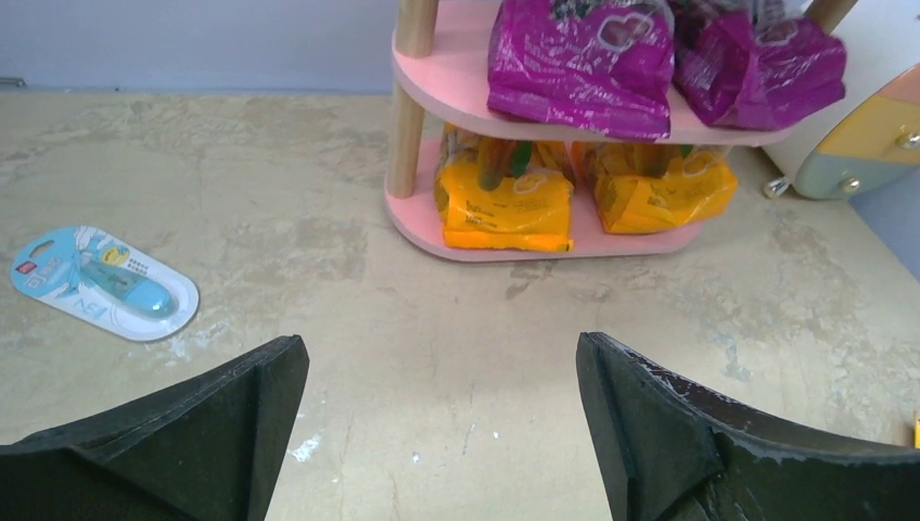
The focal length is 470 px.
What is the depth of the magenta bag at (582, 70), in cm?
32.5
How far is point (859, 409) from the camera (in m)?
0.481
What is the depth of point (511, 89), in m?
0.317
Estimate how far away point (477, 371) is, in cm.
43.1
